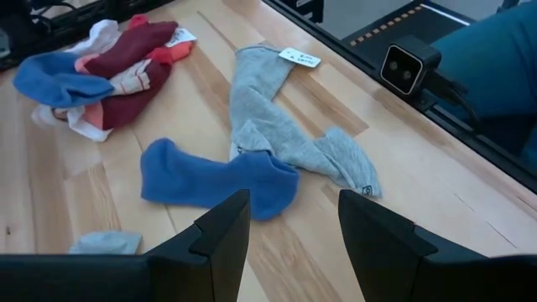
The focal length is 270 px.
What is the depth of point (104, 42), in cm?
36.9
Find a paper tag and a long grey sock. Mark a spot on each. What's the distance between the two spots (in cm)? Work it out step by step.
Paper tag: pixel (299, 57), depth ~ 35.2 cm
Long grey sock: pixel (277, 126), depth ~ 28.0 cm
Difference across the image ~ 10.1 cm
Depth difference = 35.2 - 28.0 = 7.2 cm
Distance = sqrt(difference across the image**2 + depth difference**2) = sqrt(10.1**2 + 7.2**2) = 12.4 cm
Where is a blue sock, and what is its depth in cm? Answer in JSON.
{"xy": [214, 178], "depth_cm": 25.1}
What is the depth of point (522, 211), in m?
0.221
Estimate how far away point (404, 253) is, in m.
0.062
